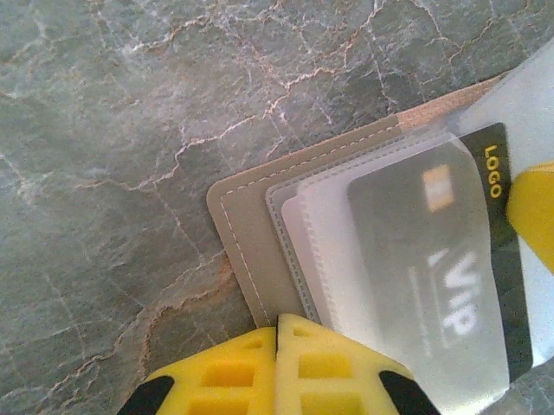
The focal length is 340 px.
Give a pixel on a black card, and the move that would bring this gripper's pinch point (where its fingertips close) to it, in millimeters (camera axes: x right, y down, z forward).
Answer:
(433, 251), offset (45, -22, 5)

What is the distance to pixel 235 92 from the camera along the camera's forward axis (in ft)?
0.290

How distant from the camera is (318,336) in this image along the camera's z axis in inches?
3.06

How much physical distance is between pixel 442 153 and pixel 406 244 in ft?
0.096

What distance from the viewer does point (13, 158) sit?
7.5cm

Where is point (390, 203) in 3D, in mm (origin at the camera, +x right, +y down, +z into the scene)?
(33, -1, 97)

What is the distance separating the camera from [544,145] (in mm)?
114

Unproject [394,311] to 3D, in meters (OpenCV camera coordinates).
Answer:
(0.035, 0.030, 0.099)

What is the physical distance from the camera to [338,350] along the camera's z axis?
2.80 inches

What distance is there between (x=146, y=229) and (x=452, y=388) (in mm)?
106

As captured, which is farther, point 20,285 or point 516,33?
point 516,33

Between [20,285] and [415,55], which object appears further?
[415,55]

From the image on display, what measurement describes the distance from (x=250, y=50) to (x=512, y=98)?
0.286 feet

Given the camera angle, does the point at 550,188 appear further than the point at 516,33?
No

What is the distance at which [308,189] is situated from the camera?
0.093 m

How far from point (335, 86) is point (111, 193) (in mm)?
67

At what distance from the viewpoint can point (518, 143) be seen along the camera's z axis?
110mm

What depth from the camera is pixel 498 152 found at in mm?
107
